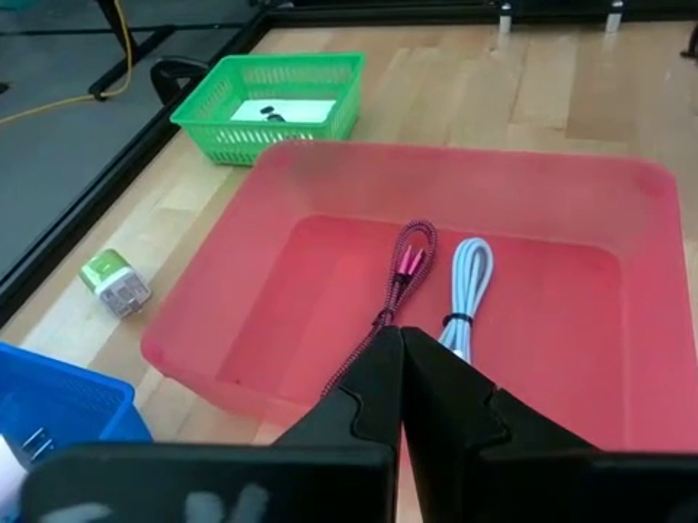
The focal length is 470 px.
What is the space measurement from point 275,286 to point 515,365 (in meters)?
0.168

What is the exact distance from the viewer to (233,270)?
1.011 feet

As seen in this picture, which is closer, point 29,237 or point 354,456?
point 354,456

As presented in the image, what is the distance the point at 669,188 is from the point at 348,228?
0.205 meters

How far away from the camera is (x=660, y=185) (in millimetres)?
259

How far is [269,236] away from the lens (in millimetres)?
345

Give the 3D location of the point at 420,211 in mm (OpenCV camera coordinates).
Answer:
(52, -36, 342)

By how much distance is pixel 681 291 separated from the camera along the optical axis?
0.210 m

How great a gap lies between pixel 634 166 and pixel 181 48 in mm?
2905

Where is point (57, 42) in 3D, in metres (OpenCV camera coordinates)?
(-1.967, -1.476, 3.123)

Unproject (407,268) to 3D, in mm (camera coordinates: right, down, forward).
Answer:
(39, 4, 315)

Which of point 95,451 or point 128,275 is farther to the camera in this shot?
point 128,275

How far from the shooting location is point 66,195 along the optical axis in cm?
196.6

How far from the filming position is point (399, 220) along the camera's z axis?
1.165 ft

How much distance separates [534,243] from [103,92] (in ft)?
9.157

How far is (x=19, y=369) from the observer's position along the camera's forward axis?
0.913 feet

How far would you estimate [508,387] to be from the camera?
0.264 meters

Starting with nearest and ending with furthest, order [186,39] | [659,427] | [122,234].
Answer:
1. [659,427]
2. [122,234]
3. [186,39]

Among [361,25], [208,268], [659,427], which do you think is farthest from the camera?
[361,25]

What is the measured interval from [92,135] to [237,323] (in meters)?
2.344

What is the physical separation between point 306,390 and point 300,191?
6.09 inches

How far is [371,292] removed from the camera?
0.321m
